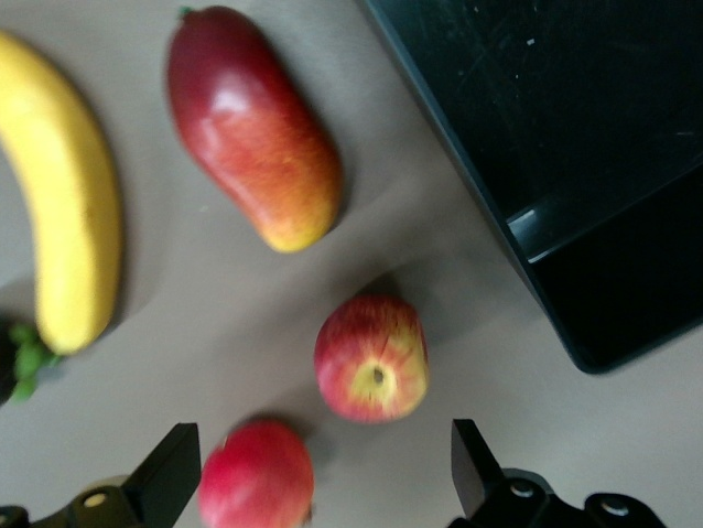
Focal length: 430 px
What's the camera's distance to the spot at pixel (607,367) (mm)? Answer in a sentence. Relative to the camera, the spot at pixel (607,367) sits at a depth of 189 millimetres.
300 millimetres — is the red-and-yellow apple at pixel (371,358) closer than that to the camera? yes
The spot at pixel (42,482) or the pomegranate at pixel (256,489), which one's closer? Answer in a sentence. The nearer to the camera, of the pomegranate at pixel (256,489) and the spot at pixel (42,482), is the pomegranate at pixel (256,489).
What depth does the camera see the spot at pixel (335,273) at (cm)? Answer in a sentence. Measured from the camera, the spot at pixel (335,273) is 27.7 centimetres away.
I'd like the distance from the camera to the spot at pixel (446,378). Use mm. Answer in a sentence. Seen from the camera, the spot at pixel (446,378) lies at a depth of 309 millimetres.
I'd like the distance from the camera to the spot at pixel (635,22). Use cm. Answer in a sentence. The camera sees the spot at pixel (635,22) at a depth of 22.6 centimetres.
